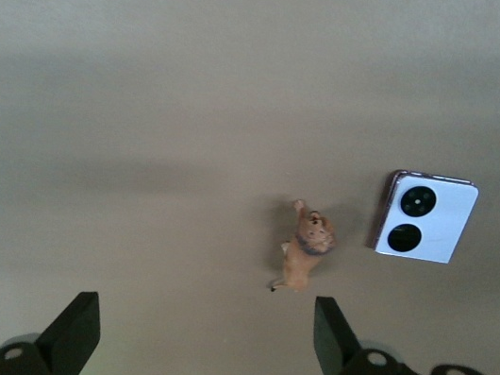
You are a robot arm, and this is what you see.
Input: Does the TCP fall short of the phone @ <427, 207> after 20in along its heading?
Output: No
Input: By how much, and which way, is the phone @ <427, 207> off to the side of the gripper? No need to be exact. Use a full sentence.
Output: With respect to the gripper tips, the lateral displacement of the phone @ <427, 207> is 8in right.
